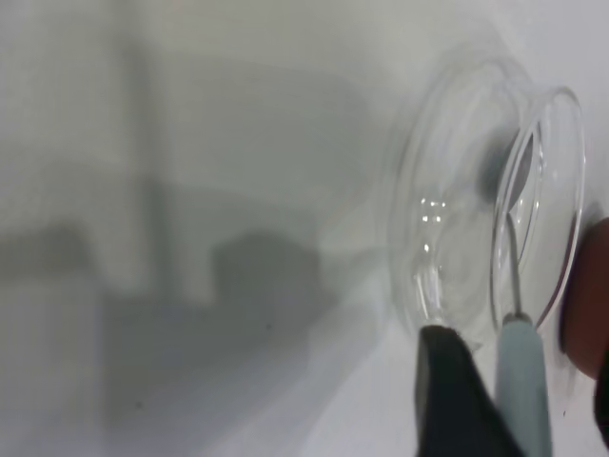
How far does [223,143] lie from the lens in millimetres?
102

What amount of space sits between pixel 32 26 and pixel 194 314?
53 millimetres

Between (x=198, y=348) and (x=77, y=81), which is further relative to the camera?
(x=198, y=348)

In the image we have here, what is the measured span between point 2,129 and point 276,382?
7.7 centimetres

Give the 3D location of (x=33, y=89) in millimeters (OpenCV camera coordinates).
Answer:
(-36, -19, 76)

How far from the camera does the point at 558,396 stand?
322 millimetres

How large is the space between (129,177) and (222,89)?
0.075 ft

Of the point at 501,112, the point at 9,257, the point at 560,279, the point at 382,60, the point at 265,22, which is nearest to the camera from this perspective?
the point at 9,257

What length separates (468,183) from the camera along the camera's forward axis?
0.184 metres

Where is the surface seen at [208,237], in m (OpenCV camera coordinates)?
(-0.018, 0.000, 0.104)

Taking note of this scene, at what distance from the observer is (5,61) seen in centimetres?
7.2

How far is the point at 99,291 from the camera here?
0.089 m

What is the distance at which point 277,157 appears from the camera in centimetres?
11.3

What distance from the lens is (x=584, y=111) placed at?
265 millimetres

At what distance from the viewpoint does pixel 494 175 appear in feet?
0.650

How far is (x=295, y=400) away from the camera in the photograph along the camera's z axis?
0.441 feet

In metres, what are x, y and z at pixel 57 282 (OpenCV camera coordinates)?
(-0.036, 0.007, 0.084)

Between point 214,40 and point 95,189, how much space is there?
1.25 inches

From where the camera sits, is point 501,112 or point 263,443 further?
point 501,112

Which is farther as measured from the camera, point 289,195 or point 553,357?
point 553,357

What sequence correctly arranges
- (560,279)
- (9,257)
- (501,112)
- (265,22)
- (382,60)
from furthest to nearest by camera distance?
1. (560,279)
2. (501,112)
3. (382,60)
4. (265,22)
5. (9,257)

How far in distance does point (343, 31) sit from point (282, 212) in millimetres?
40

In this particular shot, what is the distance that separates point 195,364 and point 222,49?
0.056m
